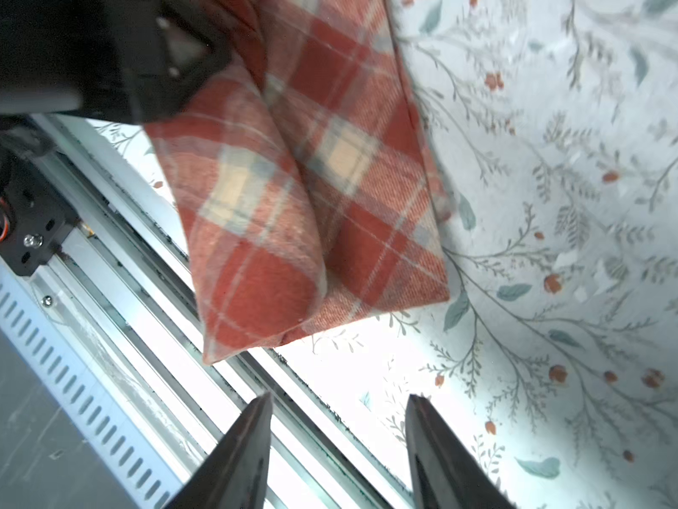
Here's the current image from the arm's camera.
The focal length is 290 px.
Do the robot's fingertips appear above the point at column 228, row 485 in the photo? Yes
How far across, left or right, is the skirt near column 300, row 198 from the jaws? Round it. Left by 3 centimetres
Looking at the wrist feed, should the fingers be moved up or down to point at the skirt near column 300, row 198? Up
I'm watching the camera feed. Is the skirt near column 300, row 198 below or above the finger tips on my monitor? Above
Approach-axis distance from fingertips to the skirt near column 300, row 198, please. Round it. 10 centimetres
